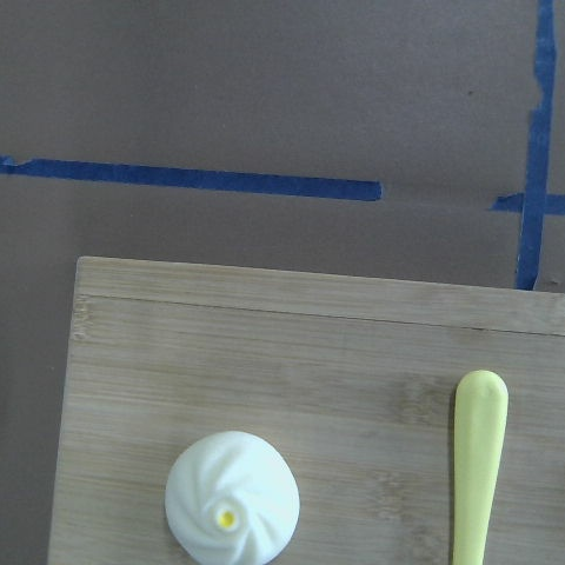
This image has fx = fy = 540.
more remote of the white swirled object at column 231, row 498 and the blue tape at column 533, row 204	the blue tape
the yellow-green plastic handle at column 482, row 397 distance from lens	9.3 inches
